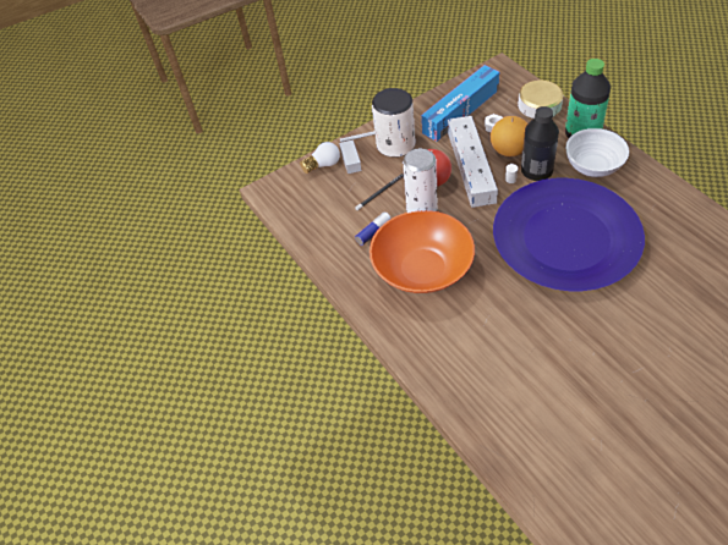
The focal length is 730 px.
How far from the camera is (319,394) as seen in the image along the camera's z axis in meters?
2.07

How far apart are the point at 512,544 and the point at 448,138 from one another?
101.4 cm

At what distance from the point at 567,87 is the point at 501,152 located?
163.2 centimetres

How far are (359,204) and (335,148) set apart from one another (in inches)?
5.05

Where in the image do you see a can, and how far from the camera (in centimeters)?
[394, 121], 129.9 centimeters

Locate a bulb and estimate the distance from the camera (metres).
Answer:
(321, 158), 1.343 metres

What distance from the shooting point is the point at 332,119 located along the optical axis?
2.79m

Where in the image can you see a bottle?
(587, 99)

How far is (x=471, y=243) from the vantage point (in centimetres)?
116.4

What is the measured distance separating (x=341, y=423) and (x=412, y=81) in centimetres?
149.1

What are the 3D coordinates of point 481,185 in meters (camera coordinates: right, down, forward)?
(0.205, -0.153, 1.258)

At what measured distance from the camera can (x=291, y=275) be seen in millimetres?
2343

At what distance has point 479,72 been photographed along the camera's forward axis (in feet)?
4.69

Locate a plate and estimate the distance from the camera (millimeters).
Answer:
(568, 235), 1212 millimeters

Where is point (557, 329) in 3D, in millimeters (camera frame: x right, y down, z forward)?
(298, 88, 1106)

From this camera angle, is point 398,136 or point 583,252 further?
point 398,136

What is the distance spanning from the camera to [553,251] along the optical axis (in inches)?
47.01

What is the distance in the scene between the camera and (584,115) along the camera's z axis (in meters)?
1.29

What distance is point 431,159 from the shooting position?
1169 mm
